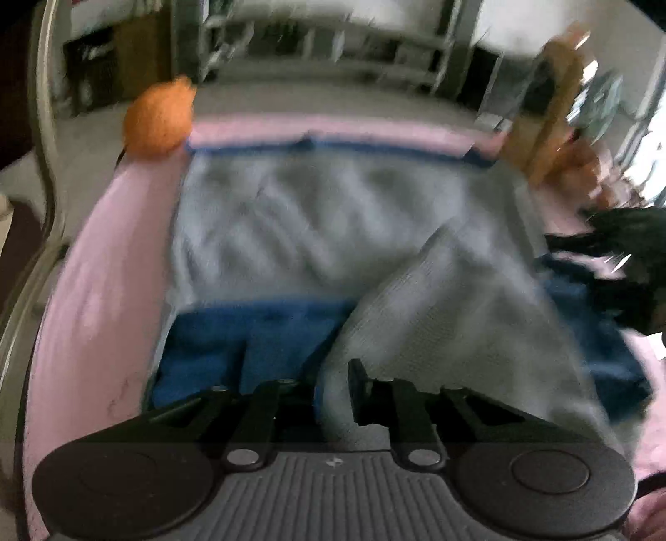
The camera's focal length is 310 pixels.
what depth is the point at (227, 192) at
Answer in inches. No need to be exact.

From where the picture was taken, the point at (227, 192) is about 11in away.

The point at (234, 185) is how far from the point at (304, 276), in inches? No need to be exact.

Straight-line distance, the point at (304, 276) to the point at (234, 185): 5in.

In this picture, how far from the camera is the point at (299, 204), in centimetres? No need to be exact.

In this image, the depth of the point at (299, 204) is roughly 27cm.

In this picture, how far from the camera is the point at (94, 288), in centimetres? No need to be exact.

Measured from the camera, the point at (94, 288) is 20cm away.

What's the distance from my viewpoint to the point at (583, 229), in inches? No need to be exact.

The range from the camera to the point at (583, 229) is 14in.

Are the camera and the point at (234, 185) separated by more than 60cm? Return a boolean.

False

